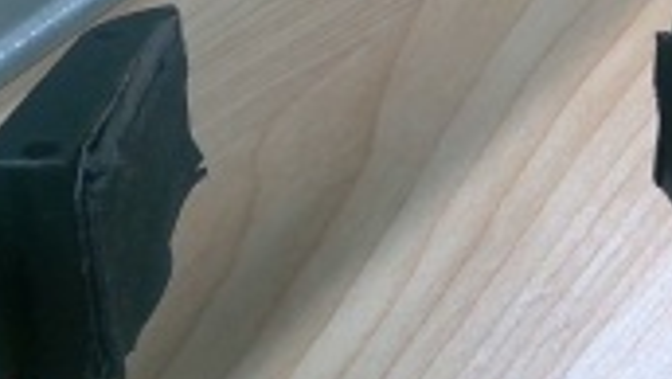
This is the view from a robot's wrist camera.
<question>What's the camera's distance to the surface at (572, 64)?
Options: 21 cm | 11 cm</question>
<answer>21 cm</answer>
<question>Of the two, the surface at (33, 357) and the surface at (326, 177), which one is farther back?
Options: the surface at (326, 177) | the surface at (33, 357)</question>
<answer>the surface at (326, 177)</answer>
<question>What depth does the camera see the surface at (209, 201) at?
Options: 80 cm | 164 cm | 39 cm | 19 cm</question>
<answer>19 cm</answer>
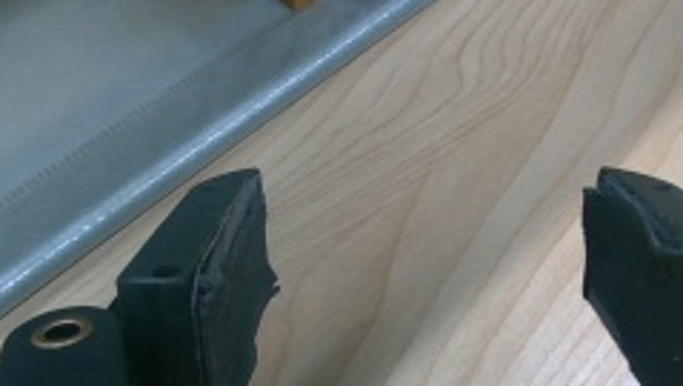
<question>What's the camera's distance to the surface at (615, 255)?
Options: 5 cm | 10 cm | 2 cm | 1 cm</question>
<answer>10 cm</answer>
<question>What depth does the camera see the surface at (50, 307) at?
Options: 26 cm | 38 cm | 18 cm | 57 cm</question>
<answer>18 cm</answer>
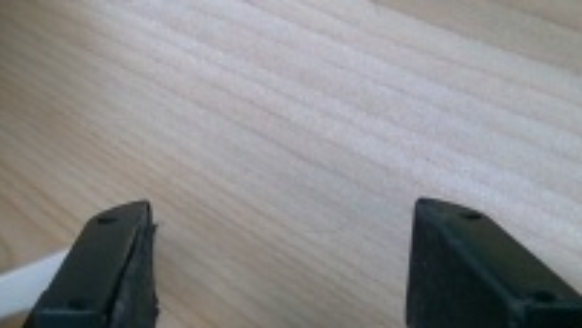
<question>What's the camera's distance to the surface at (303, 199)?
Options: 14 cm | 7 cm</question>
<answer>14 cm</answer>
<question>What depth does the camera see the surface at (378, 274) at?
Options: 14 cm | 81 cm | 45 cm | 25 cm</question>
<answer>14 cm</answer>
